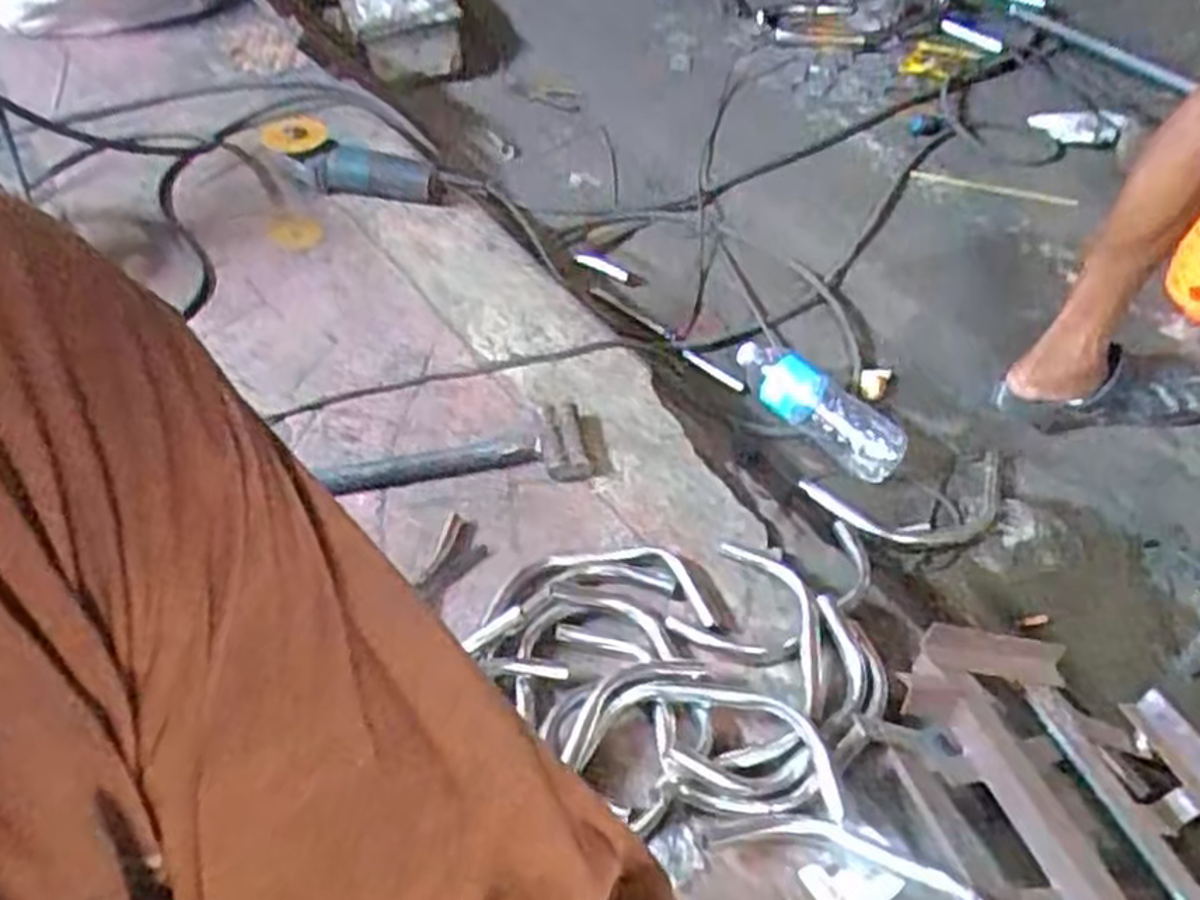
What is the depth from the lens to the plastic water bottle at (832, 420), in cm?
131.4
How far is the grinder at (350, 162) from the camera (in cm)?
144.6
